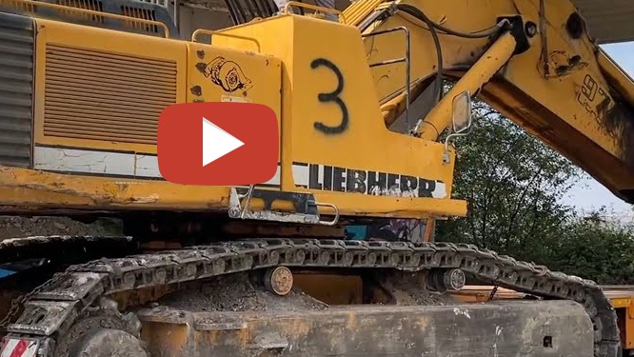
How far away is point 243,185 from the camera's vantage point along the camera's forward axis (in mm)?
7682

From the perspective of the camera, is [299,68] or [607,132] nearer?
[299,68]

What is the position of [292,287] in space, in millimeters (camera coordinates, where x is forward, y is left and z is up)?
(8139, 180, -793)

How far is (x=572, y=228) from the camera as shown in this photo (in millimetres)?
21654

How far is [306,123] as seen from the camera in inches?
319

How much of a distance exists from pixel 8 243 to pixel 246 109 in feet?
9.43

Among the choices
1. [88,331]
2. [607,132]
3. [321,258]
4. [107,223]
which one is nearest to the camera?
[88,331]

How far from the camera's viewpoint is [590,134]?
477 inches

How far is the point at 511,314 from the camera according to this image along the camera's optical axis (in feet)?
29.6

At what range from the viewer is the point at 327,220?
27.0 ft

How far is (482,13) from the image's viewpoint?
10.9 meters

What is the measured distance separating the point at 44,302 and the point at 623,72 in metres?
7.89

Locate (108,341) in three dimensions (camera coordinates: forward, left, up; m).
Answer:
(6.66, 1.26, -0.99)

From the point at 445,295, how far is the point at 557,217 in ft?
42.6

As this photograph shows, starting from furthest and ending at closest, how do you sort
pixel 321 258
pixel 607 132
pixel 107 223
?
pixel 107 223 → pixel 607 132 → pixel 321 258

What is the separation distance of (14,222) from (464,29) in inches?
519

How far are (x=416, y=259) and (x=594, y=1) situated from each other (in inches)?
325

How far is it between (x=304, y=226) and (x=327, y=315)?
989 mm

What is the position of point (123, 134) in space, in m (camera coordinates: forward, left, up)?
(7.21, 1.28, 0.29)

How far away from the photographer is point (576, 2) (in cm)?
1576

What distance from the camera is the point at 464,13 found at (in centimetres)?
1069

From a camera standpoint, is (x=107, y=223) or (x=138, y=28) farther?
(x=107, y=223)
